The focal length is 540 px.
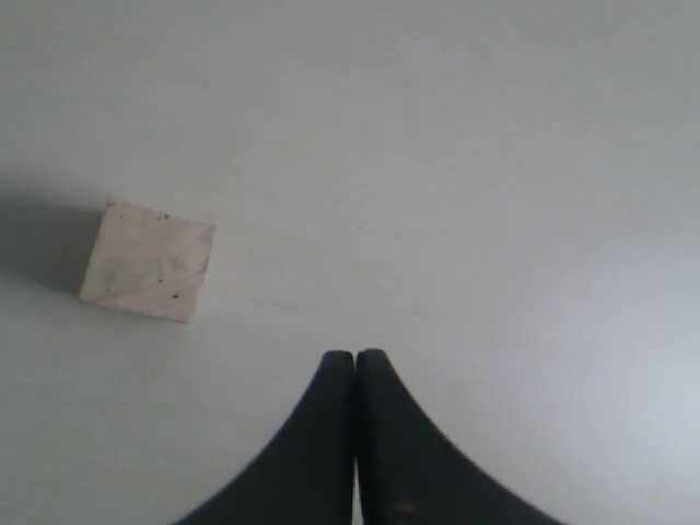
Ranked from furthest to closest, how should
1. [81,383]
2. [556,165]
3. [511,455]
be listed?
[556,165] → [511,455] → [81,383]

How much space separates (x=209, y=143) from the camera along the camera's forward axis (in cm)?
25.3

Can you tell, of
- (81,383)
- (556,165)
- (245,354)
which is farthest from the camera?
(556,165)

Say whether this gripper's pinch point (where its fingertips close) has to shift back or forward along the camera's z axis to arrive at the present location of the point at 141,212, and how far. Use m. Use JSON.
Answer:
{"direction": "forward", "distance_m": 0.081}

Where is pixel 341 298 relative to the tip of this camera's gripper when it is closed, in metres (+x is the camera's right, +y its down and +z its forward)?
(-0.005, -0.006, 0.145)

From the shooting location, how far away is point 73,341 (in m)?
0.23

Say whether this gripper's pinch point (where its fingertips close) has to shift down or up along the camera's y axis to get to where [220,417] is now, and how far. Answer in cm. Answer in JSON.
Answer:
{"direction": "down", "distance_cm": 4.4}

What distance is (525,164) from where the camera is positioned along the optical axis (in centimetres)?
31.4

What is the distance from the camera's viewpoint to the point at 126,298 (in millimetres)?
196

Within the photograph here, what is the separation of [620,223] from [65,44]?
0.31 metres

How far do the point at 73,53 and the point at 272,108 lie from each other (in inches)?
3.51

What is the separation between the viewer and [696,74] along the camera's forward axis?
368 mm

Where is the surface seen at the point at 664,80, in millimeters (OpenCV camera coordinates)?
(208, -106, 358)

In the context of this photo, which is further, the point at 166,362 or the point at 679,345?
the point at 679,345

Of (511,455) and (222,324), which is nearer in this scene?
(222,324)

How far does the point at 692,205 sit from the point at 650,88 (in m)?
0.08

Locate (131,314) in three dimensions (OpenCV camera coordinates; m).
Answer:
(-0.093, 0.031, 0.234)

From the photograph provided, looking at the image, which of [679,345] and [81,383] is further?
[679,345]

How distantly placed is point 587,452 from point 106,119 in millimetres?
301

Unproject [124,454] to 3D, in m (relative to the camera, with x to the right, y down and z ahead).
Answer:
(-0.093, 0.088, 0.227)

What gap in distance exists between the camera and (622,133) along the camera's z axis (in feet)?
1.12

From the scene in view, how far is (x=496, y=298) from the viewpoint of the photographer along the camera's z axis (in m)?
0.30

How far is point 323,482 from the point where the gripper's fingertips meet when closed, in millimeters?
51

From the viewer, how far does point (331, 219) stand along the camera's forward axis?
269mm

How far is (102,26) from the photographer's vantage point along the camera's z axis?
0.24 m

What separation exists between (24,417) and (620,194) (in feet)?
1.09

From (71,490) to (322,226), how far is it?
15.3 cm
